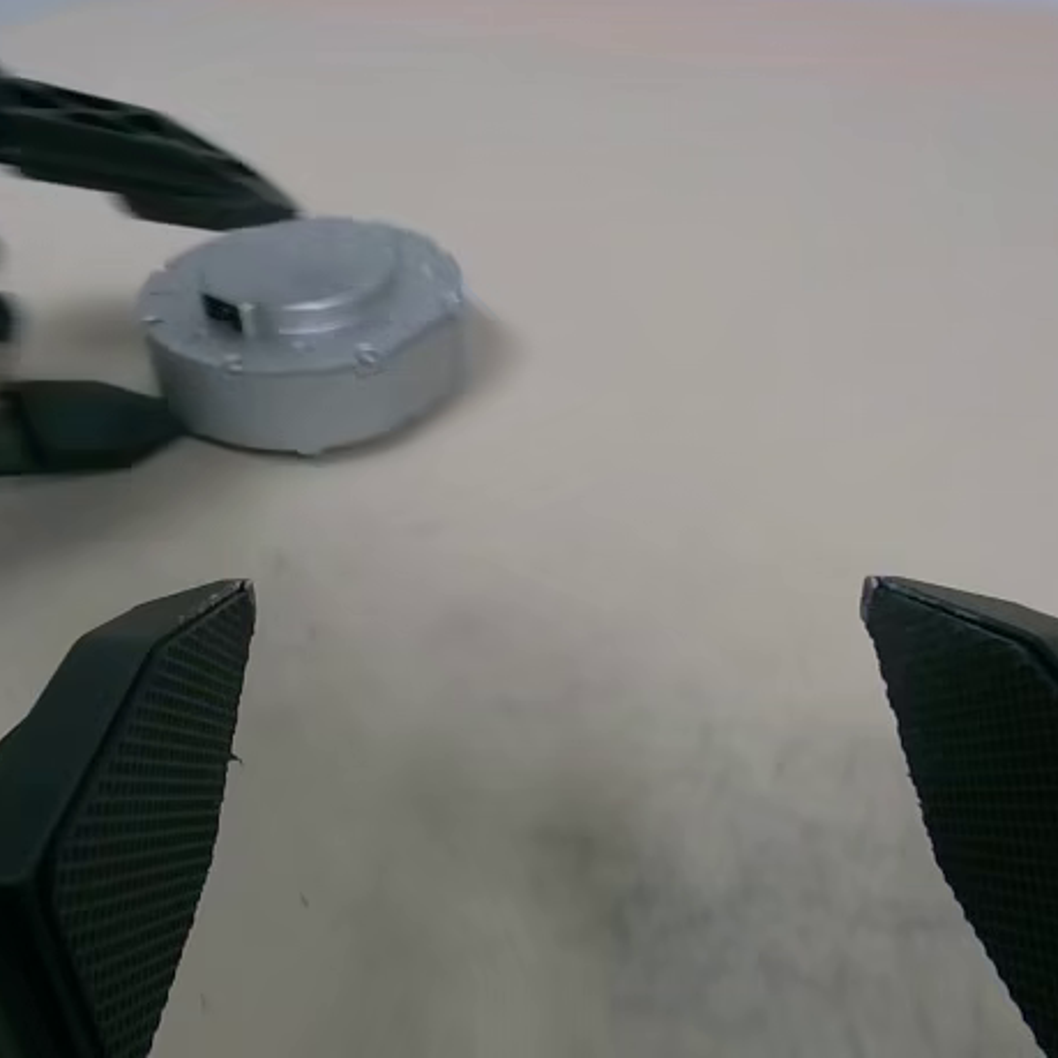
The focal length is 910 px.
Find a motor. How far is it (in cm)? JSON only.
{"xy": [310, 333], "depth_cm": 24.2}
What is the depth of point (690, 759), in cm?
17.3
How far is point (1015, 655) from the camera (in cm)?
7.5
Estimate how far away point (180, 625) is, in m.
0.082
